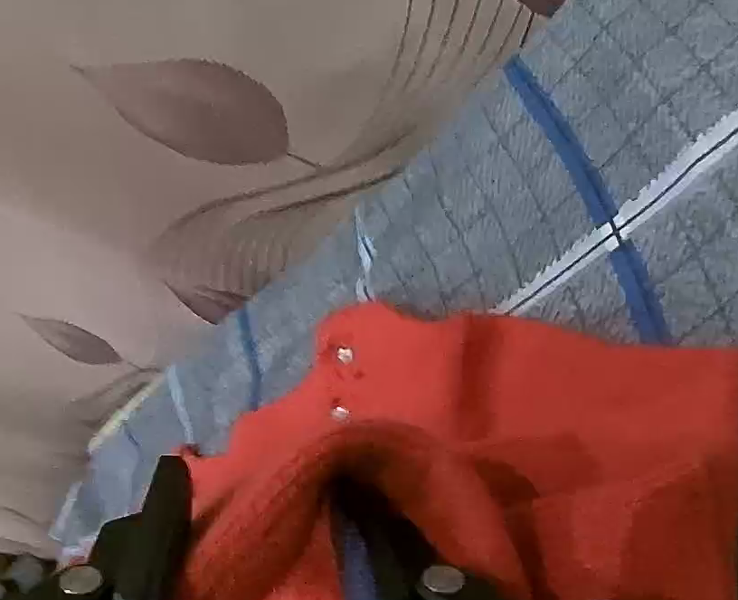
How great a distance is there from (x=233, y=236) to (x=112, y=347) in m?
0.195

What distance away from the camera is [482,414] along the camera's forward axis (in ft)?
0.486

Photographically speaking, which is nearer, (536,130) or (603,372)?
(603,372)

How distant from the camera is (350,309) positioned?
0.710 ft

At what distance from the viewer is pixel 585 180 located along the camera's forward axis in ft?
0.508

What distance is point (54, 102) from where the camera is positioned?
0.194 m

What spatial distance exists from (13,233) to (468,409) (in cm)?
27.7

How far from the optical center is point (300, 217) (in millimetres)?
277

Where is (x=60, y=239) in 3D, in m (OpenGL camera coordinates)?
(-0.176, 0.037, -0.286)

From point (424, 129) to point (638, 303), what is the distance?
131mm

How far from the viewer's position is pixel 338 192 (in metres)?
0.261

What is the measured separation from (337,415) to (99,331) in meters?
0.269

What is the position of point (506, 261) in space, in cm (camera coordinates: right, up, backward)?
(4.5, 1.3, -17.7)

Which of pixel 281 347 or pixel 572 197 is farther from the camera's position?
pixel 281 347

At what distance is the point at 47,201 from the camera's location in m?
0.254

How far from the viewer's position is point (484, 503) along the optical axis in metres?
0.101

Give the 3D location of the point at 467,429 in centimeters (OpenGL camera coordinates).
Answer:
(2.7, -3.4, -14.8)

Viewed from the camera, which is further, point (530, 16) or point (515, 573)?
point (530, 16)

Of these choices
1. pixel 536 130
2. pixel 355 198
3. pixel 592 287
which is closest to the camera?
pixel 592 287

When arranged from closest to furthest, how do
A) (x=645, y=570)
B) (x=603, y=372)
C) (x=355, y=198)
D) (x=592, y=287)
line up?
(x=645, y=570) → (x=603, y=372) → (x=592, y=287) → (x=355, y=198)

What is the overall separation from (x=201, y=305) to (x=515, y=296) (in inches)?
9.45

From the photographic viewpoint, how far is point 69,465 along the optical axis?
2.032 ft

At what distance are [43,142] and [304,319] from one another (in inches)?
5.94
